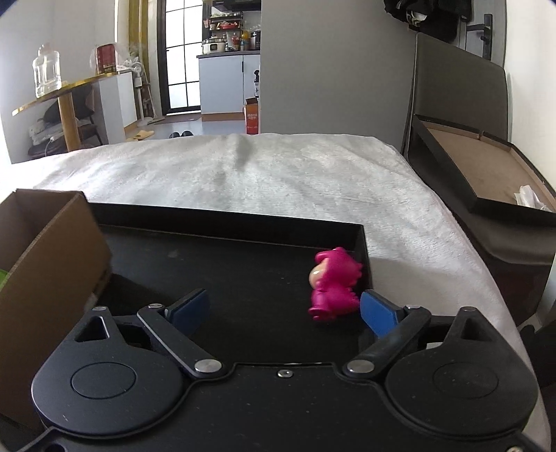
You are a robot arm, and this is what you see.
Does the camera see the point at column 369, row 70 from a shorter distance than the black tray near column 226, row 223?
no
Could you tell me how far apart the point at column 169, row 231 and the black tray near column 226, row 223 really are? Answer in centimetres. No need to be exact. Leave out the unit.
7
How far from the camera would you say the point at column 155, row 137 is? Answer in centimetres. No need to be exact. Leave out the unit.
205
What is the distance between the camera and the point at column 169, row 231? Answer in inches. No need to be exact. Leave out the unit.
10
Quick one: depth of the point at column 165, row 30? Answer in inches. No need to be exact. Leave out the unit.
83
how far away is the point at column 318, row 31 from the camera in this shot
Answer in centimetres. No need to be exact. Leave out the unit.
105
